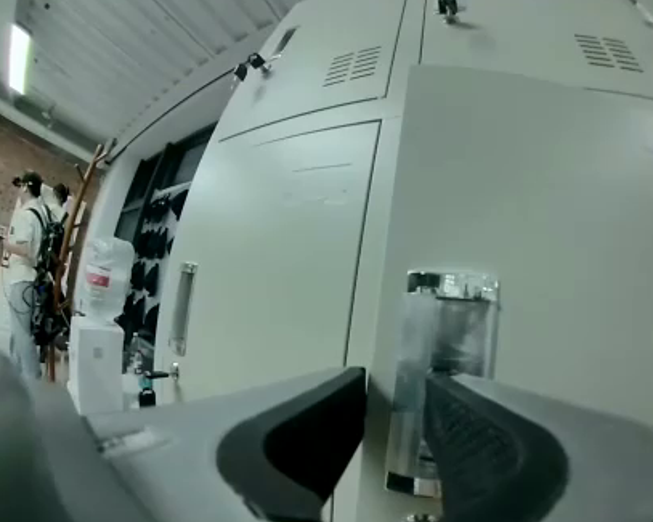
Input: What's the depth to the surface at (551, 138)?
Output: 4.3 inches.
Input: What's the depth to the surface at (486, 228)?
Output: 4.4 inches.
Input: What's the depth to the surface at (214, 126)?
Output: 84.6 inches.
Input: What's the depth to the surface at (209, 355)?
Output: 9.7 inches.
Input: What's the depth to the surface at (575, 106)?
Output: 4.0 inches.
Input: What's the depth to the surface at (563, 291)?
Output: 3.8 inches.
